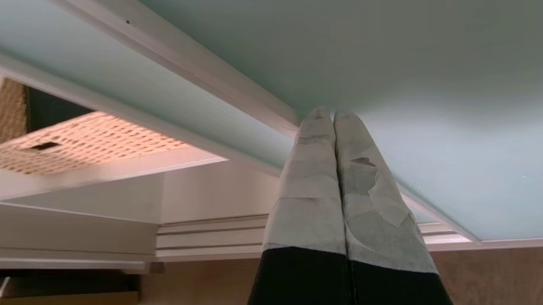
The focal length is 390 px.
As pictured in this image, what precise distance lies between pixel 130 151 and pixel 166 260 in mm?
661

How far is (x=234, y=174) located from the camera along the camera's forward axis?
1.049m

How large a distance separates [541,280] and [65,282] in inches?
45.48

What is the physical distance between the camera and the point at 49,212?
0.913m

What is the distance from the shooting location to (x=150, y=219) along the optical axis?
1.120 m

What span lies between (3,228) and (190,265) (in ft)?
1.566

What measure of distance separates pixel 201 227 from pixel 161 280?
0.258m

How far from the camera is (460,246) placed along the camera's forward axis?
30.26 inches

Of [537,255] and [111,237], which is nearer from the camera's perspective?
[537,255]

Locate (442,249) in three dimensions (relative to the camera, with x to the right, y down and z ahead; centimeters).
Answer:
(35.9, 20.3, 80.0)

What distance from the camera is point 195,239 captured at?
106.7cm

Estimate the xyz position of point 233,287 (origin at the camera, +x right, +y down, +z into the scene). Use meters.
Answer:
(-0.098, 0.359, 1.051)

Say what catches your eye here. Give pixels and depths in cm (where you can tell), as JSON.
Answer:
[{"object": "glass door", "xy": [448, 73]}, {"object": "basket", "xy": [62, 144], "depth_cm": 53.4}]

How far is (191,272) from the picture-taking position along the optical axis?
1139 mm

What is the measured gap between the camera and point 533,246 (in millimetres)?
736

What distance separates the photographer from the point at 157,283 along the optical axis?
1194 mm

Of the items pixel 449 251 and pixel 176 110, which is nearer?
pixel 176 110

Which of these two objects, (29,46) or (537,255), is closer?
(29,46)
